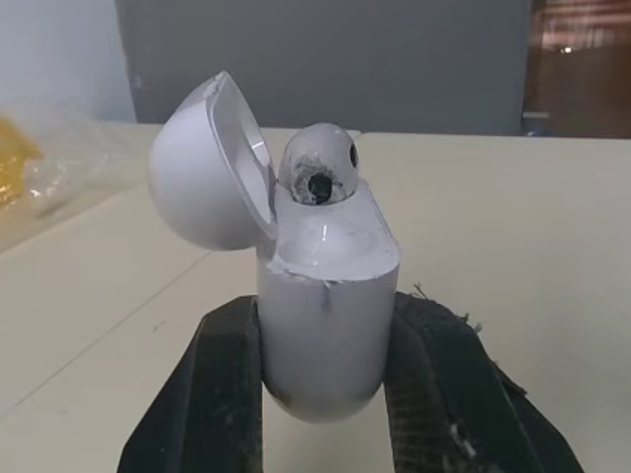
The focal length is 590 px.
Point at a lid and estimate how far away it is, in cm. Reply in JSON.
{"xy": [206, 180], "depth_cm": 7.4}
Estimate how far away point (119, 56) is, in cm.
90.2
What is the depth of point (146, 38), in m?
0.87
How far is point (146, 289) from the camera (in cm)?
37.3
